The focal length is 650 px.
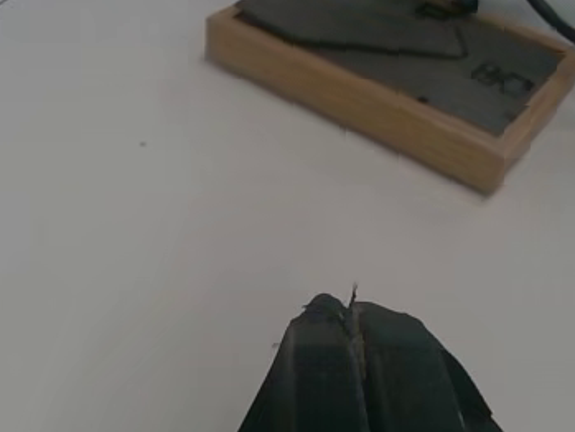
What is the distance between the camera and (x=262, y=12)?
1.091 feet

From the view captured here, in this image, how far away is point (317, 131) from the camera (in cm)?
31.2

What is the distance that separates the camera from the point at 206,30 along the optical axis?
0.344 m

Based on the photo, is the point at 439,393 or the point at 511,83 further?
the point at 511,83

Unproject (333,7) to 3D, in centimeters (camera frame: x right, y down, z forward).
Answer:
(2.4, -10.7, 34.5)

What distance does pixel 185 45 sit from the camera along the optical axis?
357 mm

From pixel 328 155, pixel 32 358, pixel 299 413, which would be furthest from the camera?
pixel 328 155

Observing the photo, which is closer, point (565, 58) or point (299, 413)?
point (299, 413)

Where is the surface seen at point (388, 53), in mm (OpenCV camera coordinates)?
(49, -78, 321)

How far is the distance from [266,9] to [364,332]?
0.282 meters

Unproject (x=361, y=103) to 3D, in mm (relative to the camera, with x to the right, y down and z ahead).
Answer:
(34, -52, 306)

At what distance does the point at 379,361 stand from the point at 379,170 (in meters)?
0.228

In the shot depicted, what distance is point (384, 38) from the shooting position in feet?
1.071

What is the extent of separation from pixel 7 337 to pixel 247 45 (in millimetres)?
186

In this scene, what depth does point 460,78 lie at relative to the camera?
0.309 meters

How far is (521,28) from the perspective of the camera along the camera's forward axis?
35.1 cm

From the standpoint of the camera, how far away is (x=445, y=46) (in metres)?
0.327

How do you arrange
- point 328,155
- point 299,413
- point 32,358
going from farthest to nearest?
point 328,155
point 32,358
point 299,413

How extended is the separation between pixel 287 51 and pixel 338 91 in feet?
0.109

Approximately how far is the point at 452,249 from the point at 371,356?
7.81 inches

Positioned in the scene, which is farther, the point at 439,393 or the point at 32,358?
the point at 32,358

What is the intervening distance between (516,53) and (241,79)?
13.9 centimetres

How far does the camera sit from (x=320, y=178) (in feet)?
0.945
